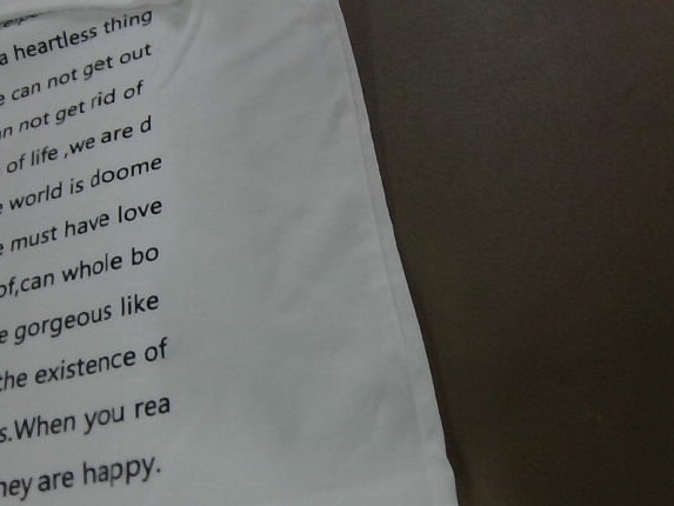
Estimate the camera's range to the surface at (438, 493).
About 0.188 m.

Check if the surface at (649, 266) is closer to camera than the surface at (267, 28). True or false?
True.

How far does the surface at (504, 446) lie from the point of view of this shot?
About 0.188 m.

